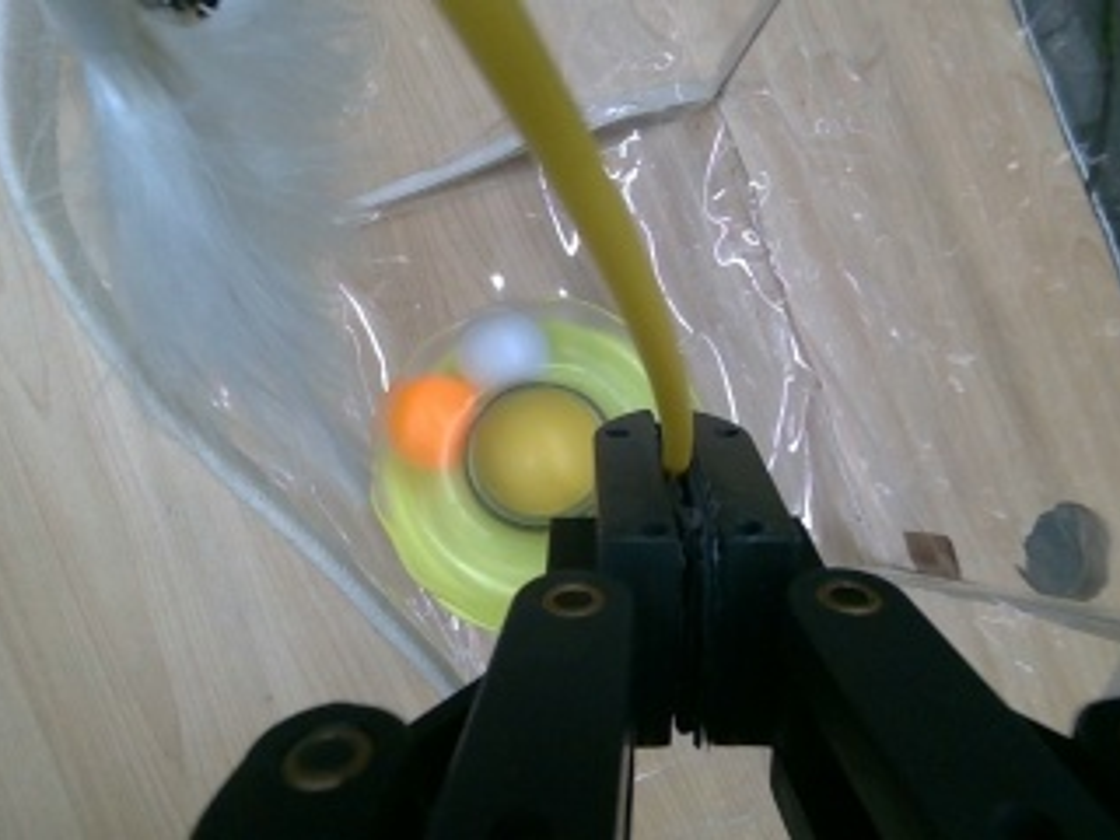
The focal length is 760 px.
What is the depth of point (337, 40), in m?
0.32
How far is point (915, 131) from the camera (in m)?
0.36
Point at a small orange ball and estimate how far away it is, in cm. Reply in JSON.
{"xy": [432, 404], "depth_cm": 17.9}
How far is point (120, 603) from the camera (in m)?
0.29
